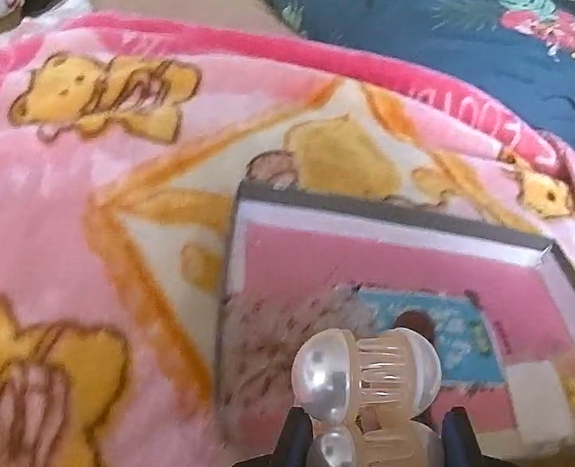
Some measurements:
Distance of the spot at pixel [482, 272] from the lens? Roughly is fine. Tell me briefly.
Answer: 411 millimetres or so.
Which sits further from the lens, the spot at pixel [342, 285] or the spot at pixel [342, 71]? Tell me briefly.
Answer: It would be the spot at pixel [342, 71].
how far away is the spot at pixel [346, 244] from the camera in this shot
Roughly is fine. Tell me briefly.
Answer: Approximately 400 millimetres.
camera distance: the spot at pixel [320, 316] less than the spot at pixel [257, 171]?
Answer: yes
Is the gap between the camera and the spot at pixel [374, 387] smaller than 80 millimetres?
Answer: no
